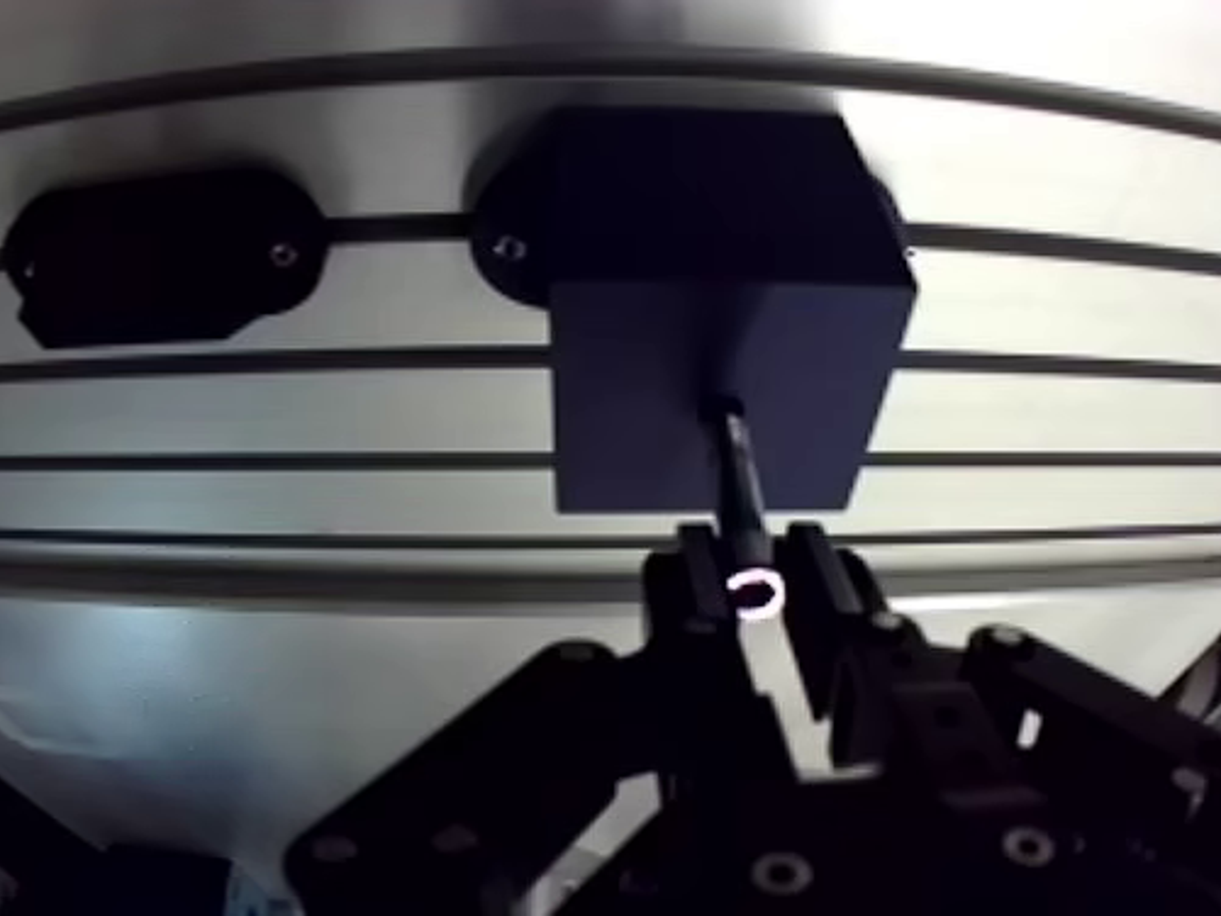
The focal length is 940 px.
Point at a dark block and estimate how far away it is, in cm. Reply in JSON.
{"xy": [729, 281], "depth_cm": 17.8}
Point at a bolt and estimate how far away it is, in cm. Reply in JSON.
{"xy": [1024, 841], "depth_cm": 8.0}
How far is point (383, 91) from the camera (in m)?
0.22
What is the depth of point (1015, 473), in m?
0.34
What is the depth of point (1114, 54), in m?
0.20
